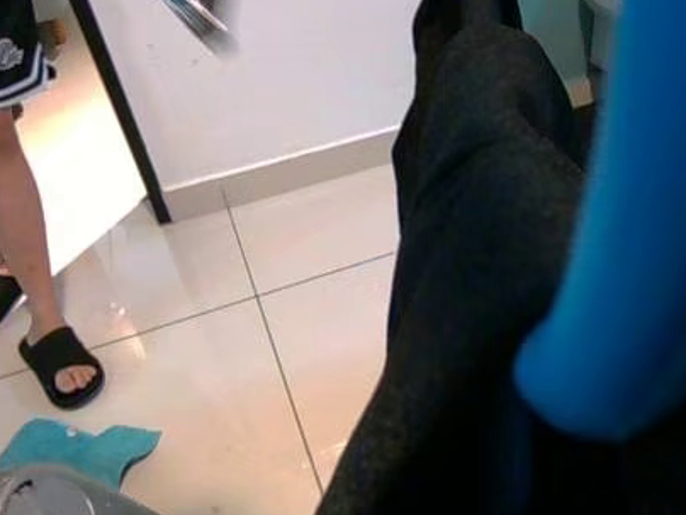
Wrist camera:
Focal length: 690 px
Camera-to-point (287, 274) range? 1.39 m.
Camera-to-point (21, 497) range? 0.37 m.
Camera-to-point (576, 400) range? 0.08 m.
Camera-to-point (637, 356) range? 0.07 m.
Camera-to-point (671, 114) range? 0.07 m.
